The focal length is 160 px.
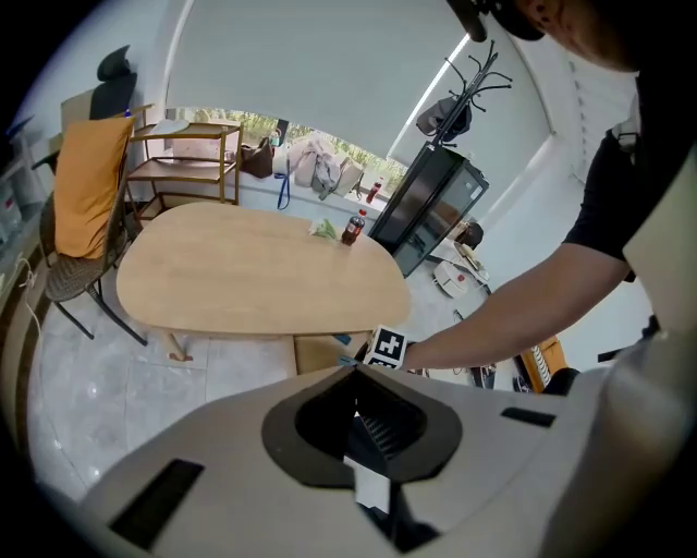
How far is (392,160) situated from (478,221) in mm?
1611

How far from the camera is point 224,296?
33.5cm

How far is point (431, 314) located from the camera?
1405mm

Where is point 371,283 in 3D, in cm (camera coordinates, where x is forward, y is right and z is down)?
(60.0, 7.6, 1.3)

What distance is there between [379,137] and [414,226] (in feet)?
2.470

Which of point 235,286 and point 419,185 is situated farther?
point 419,185

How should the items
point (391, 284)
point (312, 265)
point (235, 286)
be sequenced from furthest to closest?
point (391, 284) > point (312, 265) > point (235, 286)

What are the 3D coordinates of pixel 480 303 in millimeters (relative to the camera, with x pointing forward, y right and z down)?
(2088, 1944, 347)

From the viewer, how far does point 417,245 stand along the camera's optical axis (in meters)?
1.202

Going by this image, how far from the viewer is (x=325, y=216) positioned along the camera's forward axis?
1270mm

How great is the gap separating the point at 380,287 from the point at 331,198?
886 mm

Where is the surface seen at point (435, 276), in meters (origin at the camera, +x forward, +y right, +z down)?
(1.891, 1.028, -0.052)

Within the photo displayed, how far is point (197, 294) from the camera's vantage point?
0.302 metres

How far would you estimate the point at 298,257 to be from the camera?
0.518 meters

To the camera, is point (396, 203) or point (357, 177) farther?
point (357, 177)

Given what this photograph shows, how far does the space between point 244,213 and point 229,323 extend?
0.438 meters

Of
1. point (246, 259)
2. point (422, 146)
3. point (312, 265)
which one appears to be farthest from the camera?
point (422, 146)

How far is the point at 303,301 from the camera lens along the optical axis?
430 millimetres

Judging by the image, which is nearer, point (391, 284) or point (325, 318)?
point (325, 318)

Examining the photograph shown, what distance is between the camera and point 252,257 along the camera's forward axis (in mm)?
436

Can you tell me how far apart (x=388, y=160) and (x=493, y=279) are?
2.759 m

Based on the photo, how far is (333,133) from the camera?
0.946m

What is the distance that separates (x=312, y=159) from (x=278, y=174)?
0.833ft
